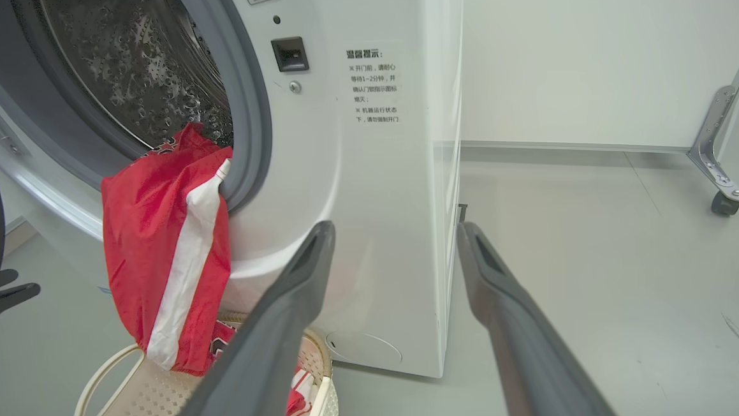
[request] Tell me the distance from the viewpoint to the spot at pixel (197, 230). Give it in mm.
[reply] About 315 millimeters.
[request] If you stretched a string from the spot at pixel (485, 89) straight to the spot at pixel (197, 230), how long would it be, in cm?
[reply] About 66.4 centimeters.
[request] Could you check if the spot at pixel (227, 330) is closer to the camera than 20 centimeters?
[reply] No.
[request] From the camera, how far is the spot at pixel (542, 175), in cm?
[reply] About 77.0 centimeters.
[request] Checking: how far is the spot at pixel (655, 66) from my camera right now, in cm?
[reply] About 59.8 centimeters.
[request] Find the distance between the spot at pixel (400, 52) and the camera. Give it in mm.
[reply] About 163 millimeters.
